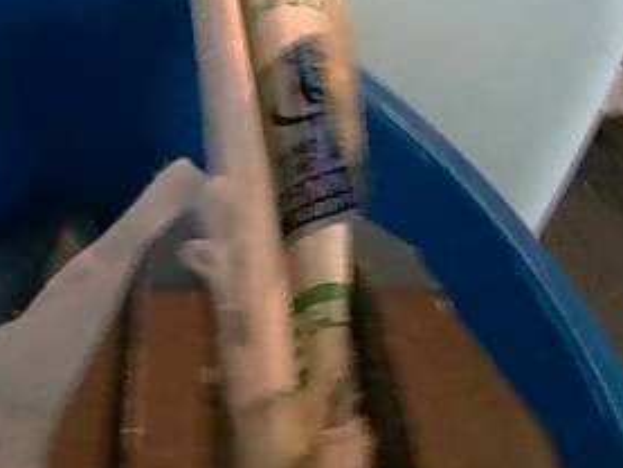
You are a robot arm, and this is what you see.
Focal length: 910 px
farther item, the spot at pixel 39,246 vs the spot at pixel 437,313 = the spot at pixel 39,246
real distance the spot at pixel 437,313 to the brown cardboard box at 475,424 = 0.013m
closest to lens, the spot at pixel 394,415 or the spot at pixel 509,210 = the spot at pixel 394,415
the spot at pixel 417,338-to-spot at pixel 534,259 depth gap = 0.168m
